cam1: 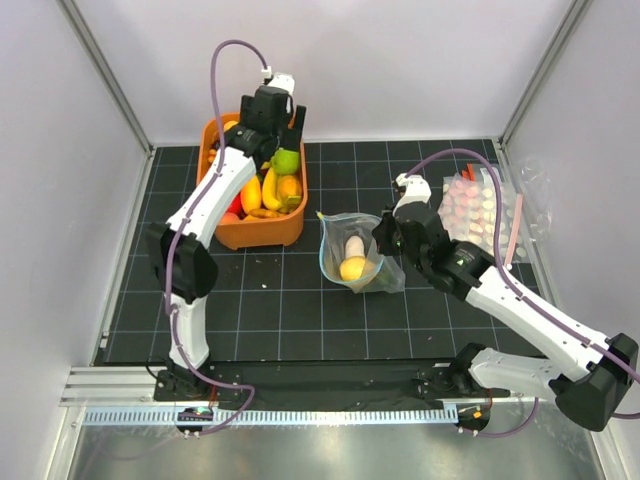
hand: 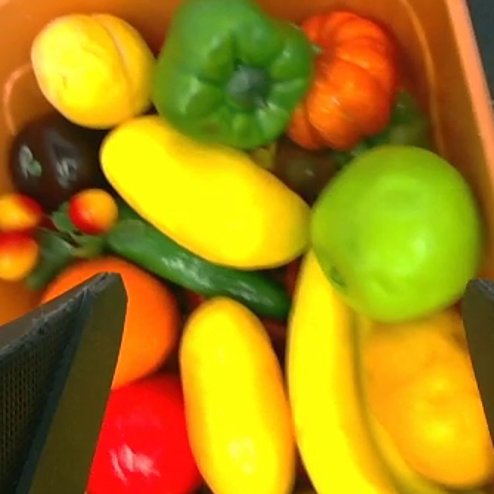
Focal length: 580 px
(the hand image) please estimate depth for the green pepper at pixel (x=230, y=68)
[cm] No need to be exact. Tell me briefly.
Around 27cm.
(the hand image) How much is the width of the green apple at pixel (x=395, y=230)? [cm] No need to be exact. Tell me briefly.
Something like 7cm.
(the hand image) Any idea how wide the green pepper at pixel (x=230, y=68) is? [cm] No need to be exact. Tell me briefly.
7cm or so.
